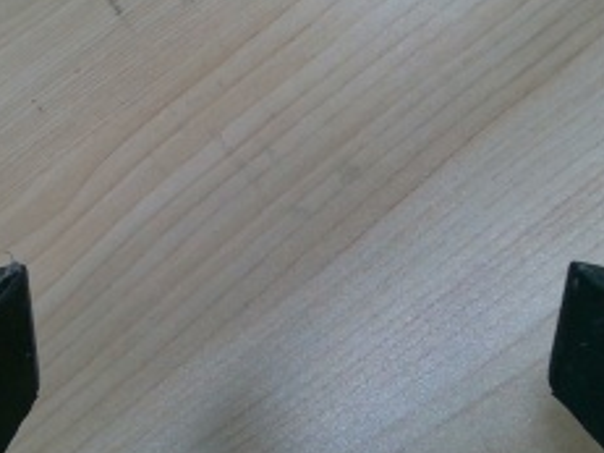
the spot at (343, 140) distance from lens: 15.9 centimetres
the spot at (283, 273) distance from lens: 14.6 centimetres
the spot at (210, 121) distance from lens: 17.2 centimetres
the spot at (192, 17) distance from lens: 19.3 centimetres
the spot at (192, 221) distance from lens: 15.9 centimetres
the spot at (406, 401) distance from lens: 12.8 centimetres
